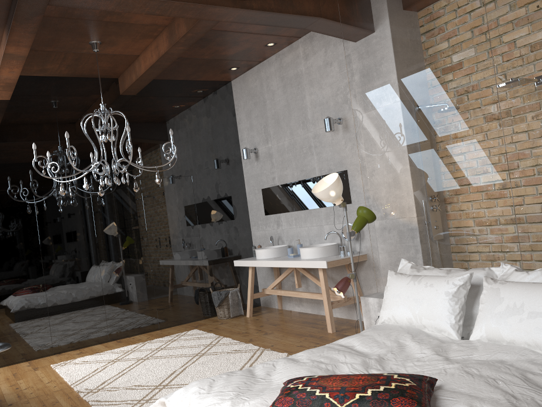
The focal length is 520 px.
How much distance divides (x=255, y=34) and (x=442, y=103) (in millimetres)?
2766

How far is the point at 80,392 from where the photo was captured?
4427 mm

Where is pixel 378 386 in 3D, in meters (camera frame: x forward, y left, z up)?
(2.21, -0.45, -0.77)

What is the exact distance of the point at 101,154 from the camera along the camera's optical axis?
5.33 meters

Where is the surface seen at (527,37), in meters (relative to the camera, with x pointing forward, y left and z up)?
(3.32, -1.61, 1.04)

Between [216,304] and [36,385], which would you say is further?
[216,304]

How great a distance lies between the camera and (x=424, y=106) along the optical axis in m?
4.04

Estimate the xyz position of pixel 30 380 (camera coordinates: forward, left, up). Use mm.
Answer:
(5079, 2372, -1746)

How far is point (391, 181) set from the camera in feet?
14.5

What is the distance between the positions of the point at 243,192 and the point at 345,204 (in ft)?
11.5

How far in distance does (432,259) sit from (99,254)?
4.18 meters

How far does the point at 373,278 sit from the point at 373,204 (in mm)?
1299

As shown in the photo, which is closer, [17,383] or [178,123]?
[17,383]

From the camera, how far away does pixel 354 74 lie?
465cm

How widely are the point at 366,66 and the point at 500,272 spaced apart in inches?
81.8

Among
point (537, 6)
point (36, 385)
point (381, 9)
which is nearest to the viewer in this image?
point (537, 6)

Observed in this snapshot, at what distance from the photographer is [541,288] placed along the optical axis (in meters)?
2.88

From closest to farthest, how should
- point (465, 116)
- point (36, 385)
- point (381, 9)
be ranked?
1. point (465, 116)
2. point (381, 9)
3. point (36, 385)

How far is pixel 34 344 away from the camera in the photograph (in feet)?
19.7

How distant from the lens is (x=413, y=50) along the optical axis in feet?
13.4

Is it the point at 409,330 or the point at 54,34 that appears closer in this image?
the point at 409,330

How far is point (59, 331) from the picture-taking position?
20.3 ft

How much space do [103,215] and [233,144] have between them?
2.17m
